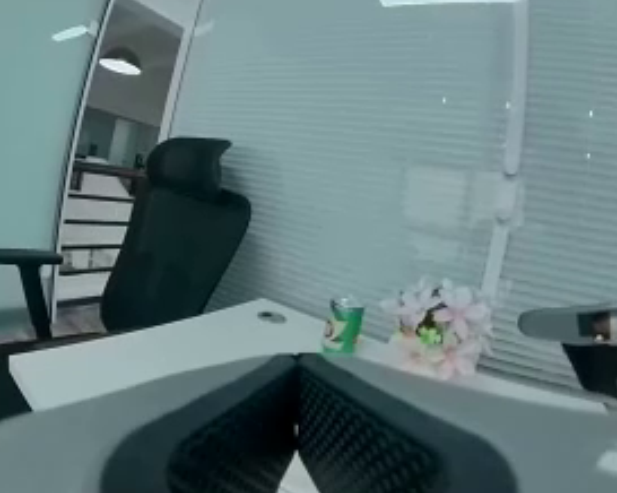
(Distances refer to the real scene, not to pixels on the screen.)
* **point (218, 114) / point (120, 193) distance:** 1.415 m.
* **front-most of point (120, 193), point (218, 114):** Point (218, 114).
* **point (342, 229) depth:** 0.866 m.
* **range point (588, 186) to point (168, 265):** 1.043 m.
* **farther of point (168, 265) and point (71, 353):** Point (168, 265).
